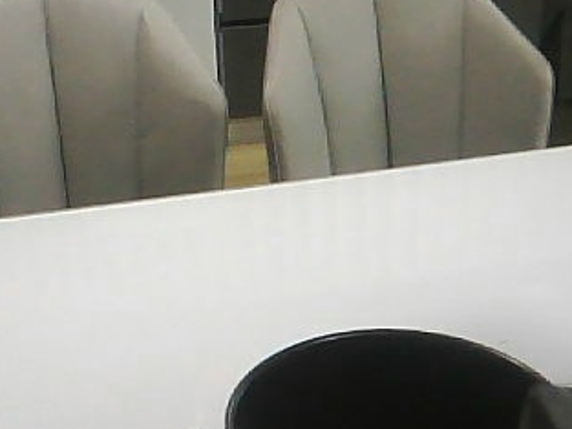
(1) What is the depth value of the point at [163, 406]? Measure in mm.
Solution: Roughly 596 mm.
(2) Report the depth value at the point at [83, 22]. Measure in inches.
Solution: 51.1 in or so.
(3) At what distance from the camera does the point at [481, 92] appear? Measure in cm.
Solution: It's about 140.8 cm away.
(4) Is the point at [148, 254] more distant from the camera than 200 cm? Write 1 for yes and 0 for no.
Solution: 0
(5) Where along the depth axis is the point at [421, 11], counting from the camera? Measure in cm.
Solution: Depth: 141.4 cm.
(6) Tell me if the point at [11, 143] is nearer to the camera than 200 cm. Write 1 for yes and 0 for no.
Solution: 1
